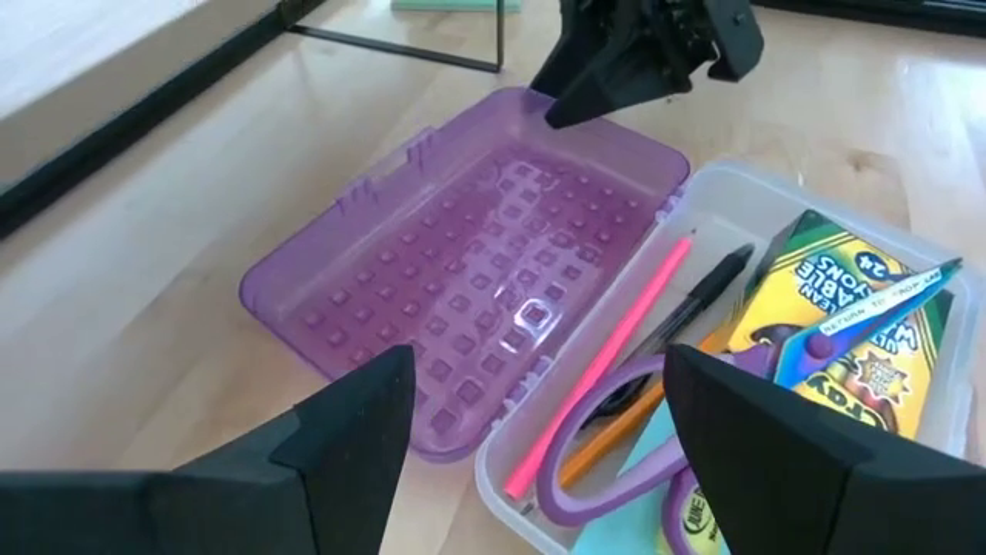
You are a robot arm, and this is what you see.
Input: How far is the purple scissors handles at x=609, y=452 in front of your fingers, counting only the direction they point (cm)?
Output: 7.3
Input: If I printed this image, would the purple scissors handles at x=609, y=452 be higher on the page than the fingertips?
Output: No
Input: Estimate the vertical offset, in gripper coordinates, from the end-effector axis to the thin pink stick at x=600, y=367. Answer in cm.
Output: 5.8 down
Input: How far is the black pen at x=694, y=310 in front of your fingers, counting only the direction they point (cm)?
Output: 13.2
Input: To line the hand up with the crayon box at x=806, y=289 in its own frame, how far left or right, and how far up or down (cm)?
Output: 12.3 to the right, then 2.0 down
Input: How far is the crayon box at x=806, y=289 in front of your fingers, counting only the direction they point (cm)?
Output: 10.5
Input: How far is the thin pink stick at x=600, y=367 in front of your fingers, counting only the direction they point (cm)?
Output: 10.3
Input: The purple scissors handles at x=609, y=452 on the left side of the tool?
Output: No
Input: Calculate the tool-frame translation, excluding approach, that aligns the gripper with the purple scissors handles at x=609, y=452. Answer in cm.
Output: 3.6 to the right, then 8.1 down
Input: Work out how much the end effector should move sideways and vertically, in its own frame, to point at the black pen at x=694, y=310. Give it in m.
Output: 0.087 to the right, then 0.042 down
